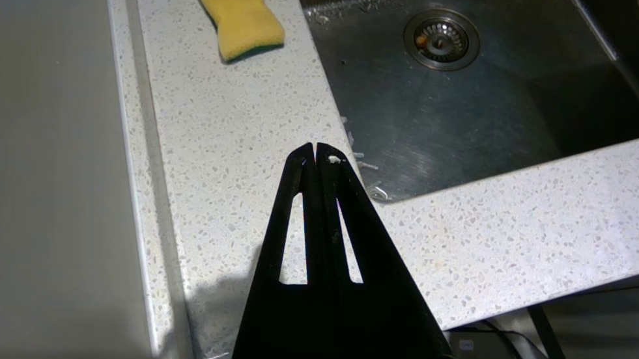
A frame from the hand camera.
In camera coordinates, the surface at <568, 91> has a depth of 25.5 inches.
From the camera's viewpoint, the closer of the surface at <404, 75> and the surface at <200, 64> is the surface at <200, 64>.
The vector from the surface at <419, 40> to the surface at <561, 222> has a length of 16.3 inches.
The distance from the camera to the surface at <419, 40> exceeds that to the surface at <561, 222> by 12.9 inches.
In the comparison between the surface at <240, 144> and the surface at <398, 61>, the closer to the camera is the surface at <240, 144>.
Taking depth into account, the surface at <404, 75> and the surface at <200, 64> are 14.4 inches apart.
